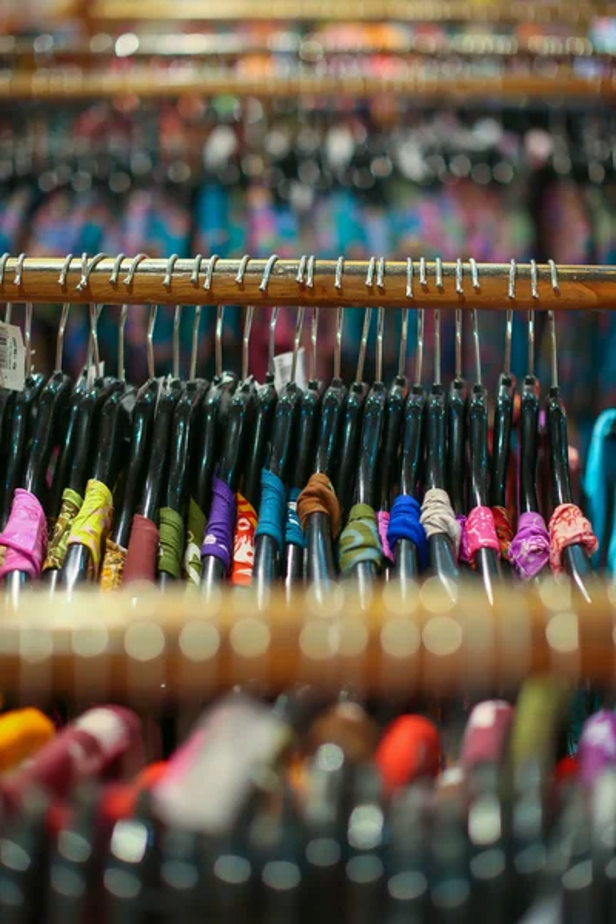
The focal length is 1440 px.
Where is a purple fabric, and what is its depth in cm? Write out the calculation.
Pixel: (220, 524)
Edges: (222, 482), (225, 570)
Size in pixels = sqrt((225 - 222)^2 + (570 - 482)^2) = 88 px
Real size: about 6.1 cm
Depth = focal length * real size / size in pixels = 1440 * 6.1 / 88 = 99.8 cm
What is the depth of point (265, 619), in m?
0.729
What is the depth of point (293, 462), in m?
1.058
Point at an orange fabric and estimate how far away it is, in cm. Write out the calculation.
Pixel: (244, 542)
Edges: (241, 585), (245, 499)
Size in pixels = sqrt((245 - 241)^2 + (585 - 499)^2) = 86 px
Real size: about 6.0 cm
Depth = focal length * real size / size in pixels = 1440 * 6.0 / 86 = 100.5 cm
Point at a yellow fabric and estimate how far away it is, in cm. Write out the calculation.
Pixel: (93, 522)
Edges: (93, 575), (97, 481)
Size in pixels = sqrt((97 - 93)^2 + (575 - 481)^2) = 94 px
Real size: about 6.5 cm
Depth = focal length * real size / size in pixels = 1440 * 6.5 / 94 = 99.6 cm
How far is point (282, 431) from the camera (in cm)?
105.7
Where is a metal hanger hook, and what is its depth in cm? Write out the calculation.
Pixel: (553, 324)
Edges: (553, 261), (553, 387)
Size in pixels = 387 - 261 = 126 px
Real size: about 9.2 cm
Depth = focal length * real size / size in pixels = 1440 * 9.2 / 126 = 105.1 cm
